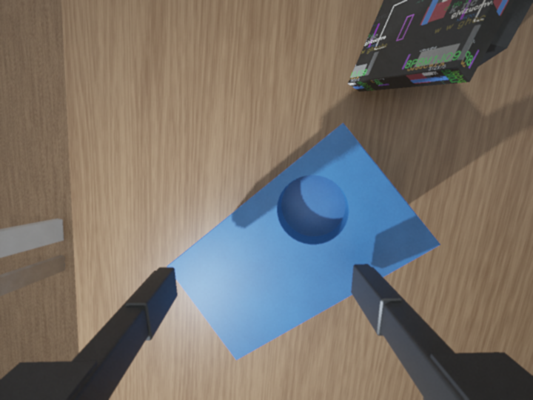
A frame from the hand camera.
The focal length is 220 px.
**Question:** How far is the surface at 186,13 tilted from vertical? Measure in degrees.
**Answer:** 90

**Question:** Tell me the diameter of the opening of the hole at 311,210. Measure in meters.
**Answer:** 0.04

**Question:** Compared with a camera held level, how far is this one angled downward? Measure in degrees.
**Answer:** 75

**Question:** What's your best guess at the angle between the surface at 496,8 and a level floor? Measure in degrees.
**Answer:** 39

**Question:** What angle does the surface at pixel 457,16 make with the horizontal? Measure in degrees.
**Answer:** 51

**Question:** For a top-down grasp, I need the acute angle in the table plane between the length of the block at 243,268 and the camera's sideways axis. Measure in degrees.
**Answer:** 39

